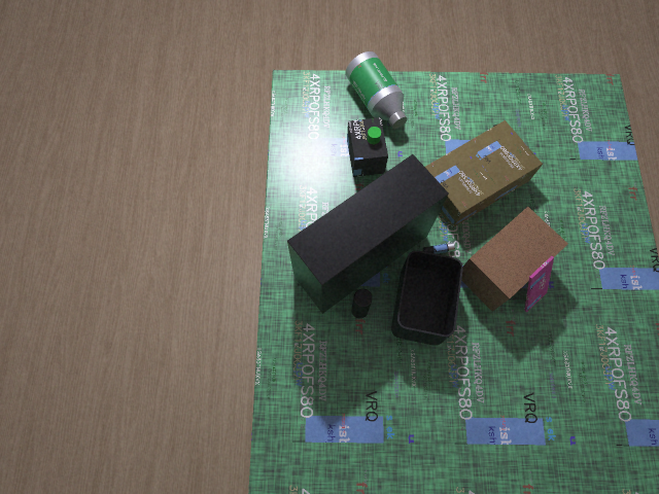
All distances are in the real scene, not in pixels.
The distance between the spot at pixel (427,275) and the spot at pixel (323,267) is 24 centimetres.
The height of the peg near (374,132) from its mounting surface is 2 centimetres.
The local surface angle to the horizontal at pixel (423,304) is 0°.
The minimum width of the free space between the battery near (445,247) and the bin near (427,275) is 2 centimetres.
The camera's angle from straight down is 20°.
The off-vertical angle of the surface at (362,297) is 90°.
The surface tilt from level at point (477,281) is 90°.
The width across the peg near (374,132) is 2 centimetres.
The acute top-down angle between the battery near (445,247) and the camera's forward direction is 79°.
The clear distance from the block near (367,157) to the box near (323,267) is 6 centimetres.
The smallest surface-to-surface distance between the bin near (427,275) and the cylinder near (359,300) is 4 centimetres.
